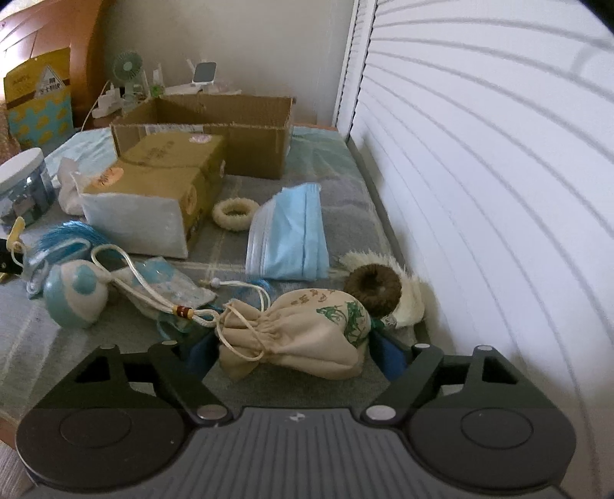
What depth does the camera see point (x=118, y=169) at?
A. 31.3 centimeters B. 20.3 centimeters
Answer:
B.
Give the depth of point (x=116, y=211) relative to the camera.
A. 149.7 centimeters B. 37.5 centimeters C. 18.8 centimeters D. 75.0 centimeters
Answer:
C.
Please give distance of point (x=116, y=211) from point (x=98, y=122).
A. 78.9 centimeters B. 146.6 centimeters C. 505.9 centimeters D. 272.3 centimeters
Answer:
A.
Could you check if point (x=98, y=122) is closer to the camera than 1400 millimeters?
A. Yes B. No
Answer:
A.
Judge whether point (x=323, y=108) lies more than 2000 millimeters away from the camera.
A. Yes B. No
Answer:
B.
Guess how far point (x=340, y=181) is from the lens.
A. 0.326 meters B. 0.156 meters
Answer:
A.
